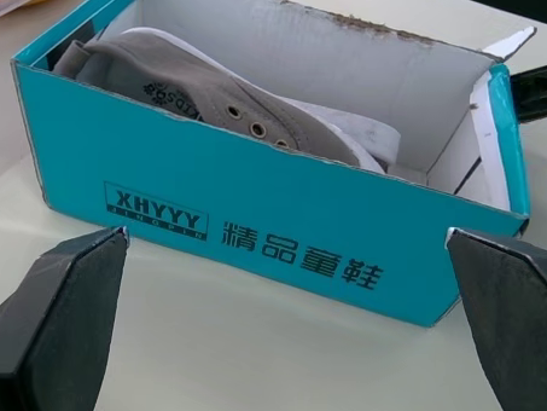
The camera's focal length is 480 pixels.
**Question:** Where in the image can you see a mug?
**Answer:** There isn't a mug in this view.

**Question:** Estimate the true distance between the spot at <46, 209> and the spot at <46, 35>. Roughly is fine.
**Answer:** 4 inches.

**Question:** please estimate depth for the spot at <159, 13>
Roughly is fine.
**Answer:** 12 inches.

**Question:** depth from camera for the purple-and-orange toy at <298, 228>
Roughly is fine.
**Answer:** I don't see a purple-and-orange toy.

